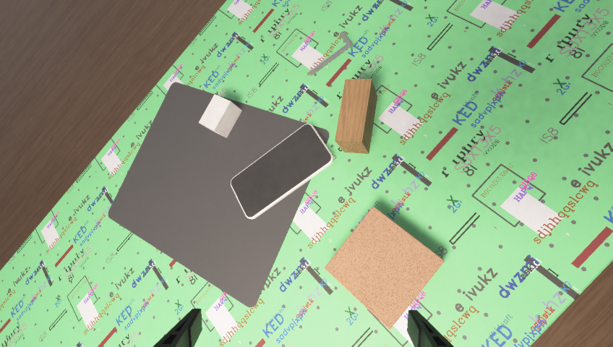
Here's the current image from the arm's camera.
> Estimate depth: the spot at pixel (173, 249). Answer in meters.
Around 0.509 m.
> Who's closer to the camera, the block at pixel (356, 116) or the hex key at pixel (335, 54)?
The closer one is the block.
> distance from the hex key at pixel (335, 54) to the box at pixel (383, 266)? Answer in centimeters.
roughly 30.6 cm
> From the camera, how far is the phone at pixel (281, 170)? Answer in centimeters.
Close to 46.7 cm.
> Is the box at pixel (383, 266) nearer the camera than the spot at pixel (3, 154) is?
yes
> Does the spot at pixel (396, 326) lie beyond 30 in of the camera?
no
